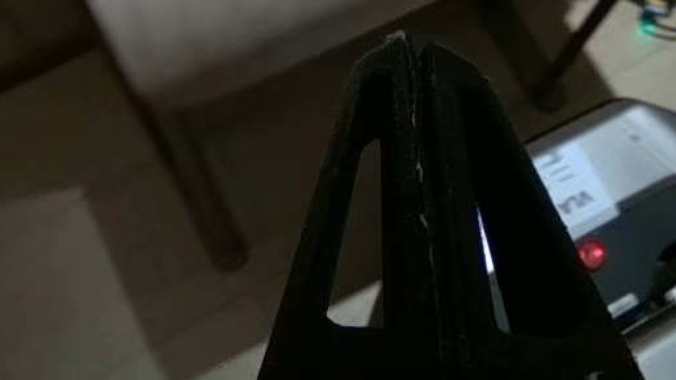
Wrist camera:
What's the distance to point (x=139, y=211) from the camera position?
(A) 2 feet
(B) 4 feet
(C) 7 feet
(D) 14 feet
B
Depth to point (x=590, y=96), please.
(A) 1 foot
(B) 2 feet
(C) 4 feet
C
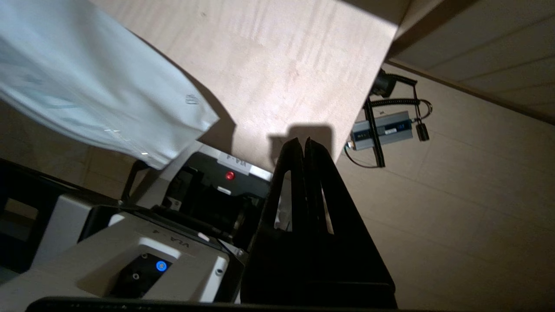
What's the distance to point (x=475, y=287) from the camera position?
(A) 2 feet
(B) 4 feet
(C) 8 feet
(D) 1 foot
B
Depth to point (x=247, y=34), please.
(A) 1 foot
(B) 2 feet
A
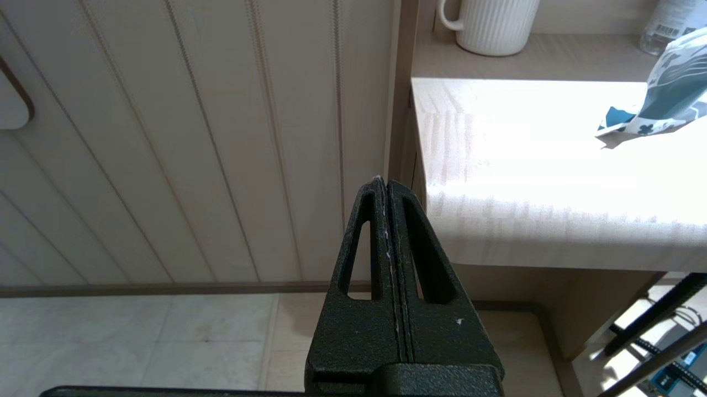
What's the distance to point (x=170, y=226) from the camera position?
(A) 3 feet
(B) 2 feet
A
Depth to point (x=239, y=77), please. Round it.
2 feet
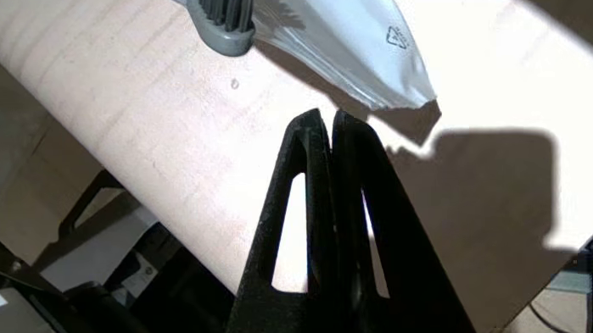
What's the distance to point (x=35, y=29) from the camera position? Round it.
1 foot
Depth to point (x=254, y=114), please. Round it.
1 foot
